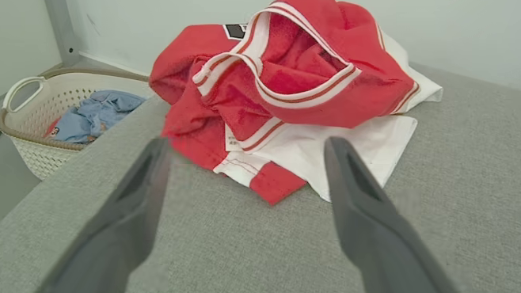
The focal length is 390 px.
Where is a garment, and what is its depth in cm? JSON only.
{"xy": [291, 88], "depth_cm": 28.0}
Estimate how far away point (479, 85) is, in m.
0.428
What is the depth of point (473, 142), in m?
0.334
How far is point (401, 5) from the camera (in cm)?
60.6
